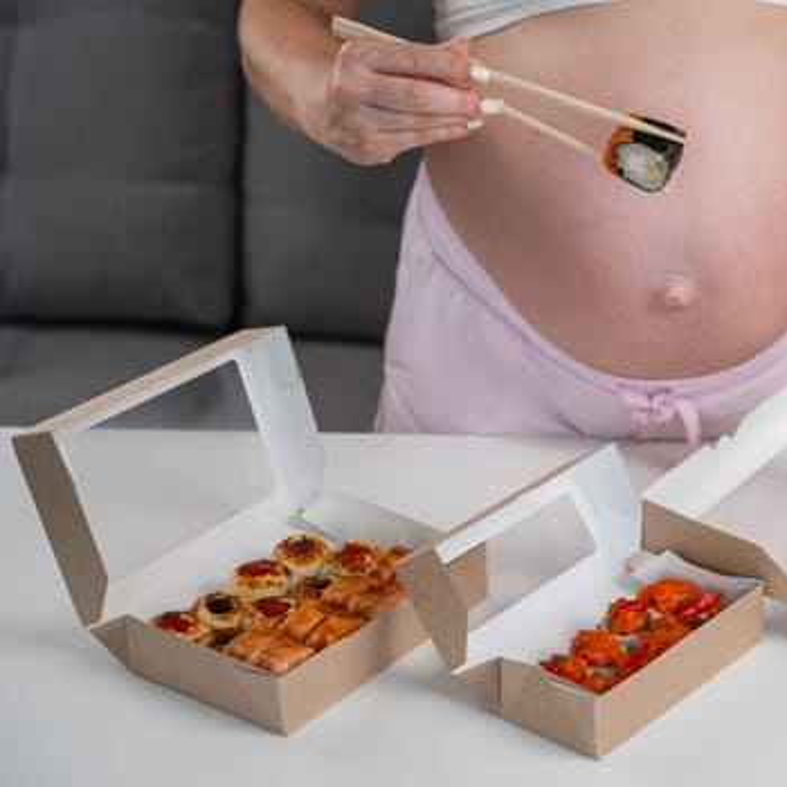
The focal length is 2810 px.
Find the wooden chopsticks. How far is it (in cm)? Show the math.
Pixel: (531, 88)
Endpoints: (333, 25), (684, 142)
Apparent span = √((684 - 333)² + (142 - 25)²) = 370 px
True span ≈ 21.5 cm
Depth = focal length × true span / apparent span = 2810 × 21.5 / 370 = 163.3 cm
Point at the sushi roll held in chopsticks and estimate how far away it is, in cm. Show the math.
Pixel: (644, 156)
Endpoints: (603, 158), (680, 154)
Apparent span = √((680 - 603)² + (158 - 154)²) = 77 px
True span ≈ 4.5 cm
Depth = focal length × true span / apparent span = 2810 × 4.5 / 77 = 164.2 cm
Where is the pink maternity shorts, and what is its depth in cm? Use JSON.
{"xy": [565, 394], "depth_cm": 187.7}
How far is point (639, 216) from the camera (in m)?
1.82
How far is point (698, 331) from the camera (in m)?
1.85
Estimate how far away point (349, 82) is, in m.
1.66
